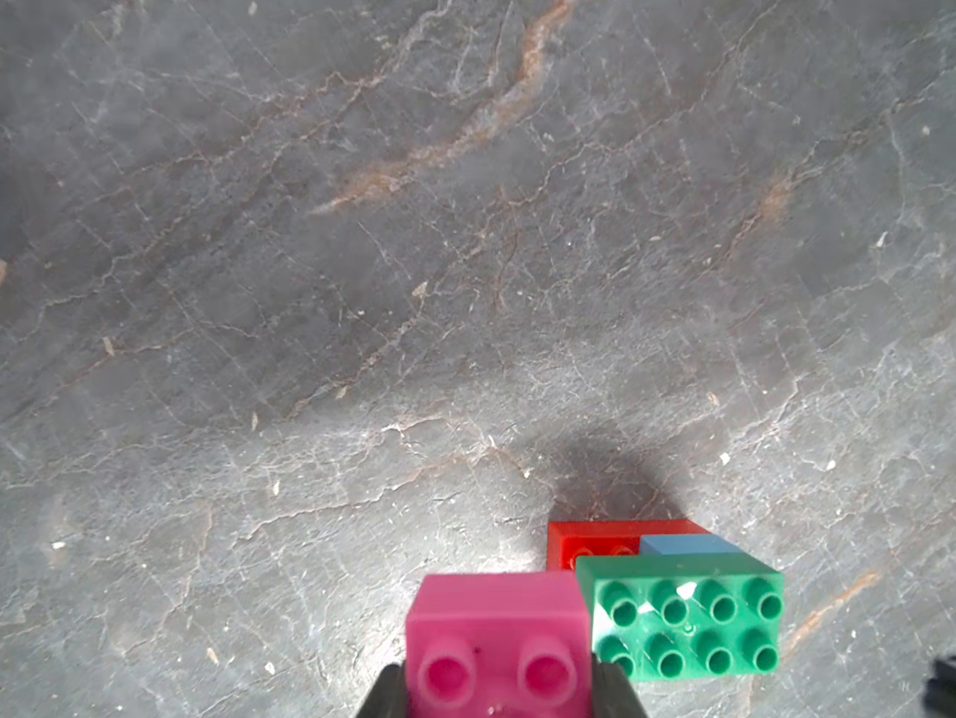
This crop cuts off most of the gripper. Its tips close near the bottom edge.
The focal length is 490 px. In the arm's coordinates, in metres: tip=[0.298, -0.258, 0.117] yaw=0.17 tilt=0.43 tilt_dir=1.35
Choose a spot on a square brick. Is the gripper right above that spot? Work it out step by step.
Square brick: at (500, 627)
Going straight down, the gripper lands at: (494, 701)
Offset right in the picture ≈ -0.002 m
Offset up in the picture ≈ 0.020 m
Picture right, in the arm's axes = (cos(yaw), sin(yaw)) = (cos(0.17), sin(0.17)) = (0.986, 0.169)
Picture up, in the arm's axes = (-sin(yaw), cos(yaw)) = (-0.169, 0.986)
Move = offset right × picture right + offset up × picture up = -0.002 × (0.986, 0.169) + 0.020 × (-0.169, 0.986) = (-0.005, 0.019) m
Target = tip + move = (0.298, -0.258) + (-0.005, 0.019) = (0.293, -0.239) m
Length of the move = √((-0.005)² + 0.019²) = 0.01965 m
Lined up (within 0.02 m)? 0.01965 < 0.02, so yes
